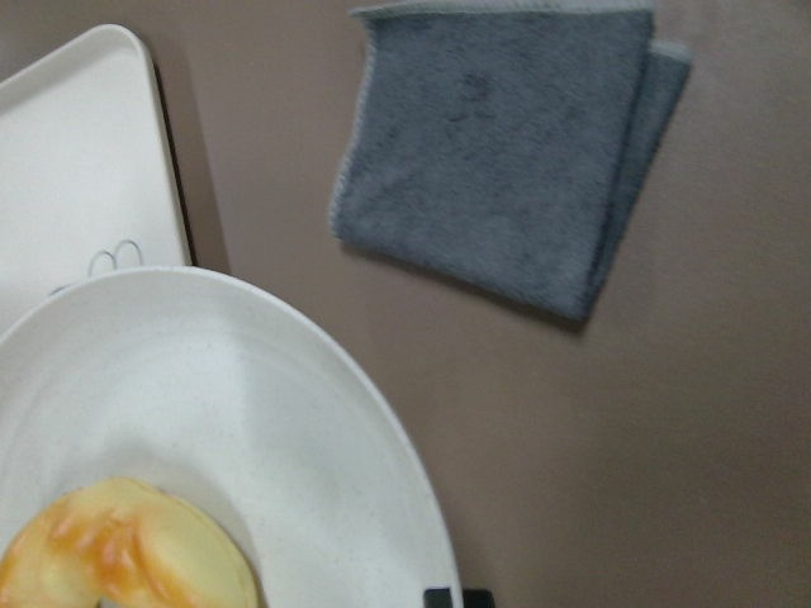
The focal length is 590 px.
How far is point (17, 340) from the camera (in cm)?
18.9
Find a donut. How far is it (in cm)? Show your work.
Position in the image: (122, 541)
Endpoints: (12, 542), (232, 542)
Span in the image = 232 − 12 = 220 px
True span ≈ 6.8 cm
Depth = focal length × true span / span in the image = 590 × 6.8 / 220 = 18.2 cm
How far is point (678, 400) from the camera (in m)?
0.229
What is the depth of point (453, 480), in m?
0.262
